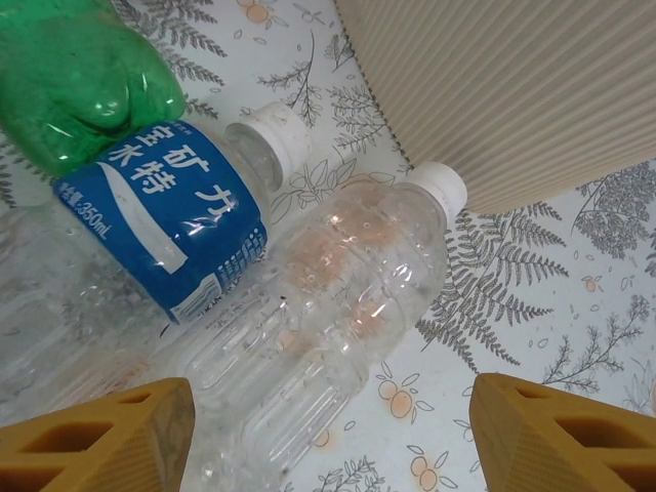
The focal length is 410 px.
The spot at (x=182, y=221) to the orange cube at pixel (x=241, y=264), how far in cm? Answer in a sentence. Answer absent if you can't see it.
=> absent
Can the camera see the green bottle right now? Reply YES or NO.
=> YES.
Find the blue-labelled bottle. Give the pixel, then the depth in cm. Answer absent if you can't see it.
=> (x=174, y=226), 12.1 cm
